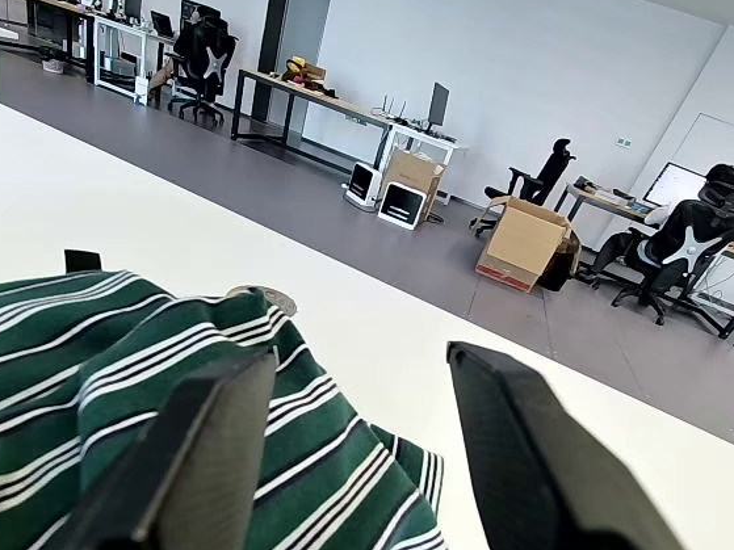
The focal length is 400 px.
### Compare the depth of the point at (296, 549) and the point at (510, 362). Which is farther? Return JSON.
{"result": "point at (296, 549)"}

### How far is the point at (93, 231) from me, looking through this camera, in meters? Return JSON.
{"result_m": 0.357}

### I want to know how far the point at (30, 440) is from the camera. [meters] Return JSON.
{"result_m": 0.138}

